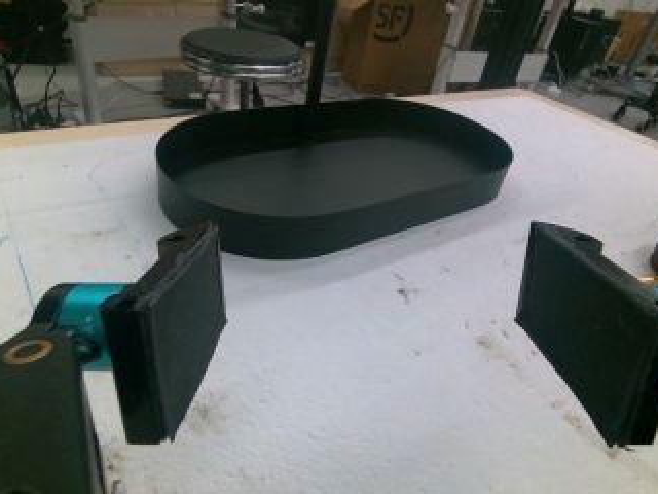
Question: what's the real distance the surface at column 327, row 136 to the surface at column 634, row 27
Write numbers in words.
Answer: four hundred twenty-four centimetres

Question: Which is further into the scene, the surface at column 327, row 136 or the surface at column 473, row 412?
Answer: the surface at column 327, row 136

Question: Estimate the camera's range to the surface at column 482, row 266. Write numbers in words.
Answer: twenty-nine centimetres

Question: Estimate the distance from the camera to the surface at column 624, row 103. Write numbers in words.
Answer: three hundred nine centimetres

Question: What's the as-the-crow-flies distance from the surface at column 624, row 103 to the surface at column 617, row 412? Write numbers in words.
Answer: three hundred seventy-eight centimetres

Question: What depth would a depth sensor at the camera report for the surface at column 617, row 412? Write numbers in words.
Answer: seven centimetres

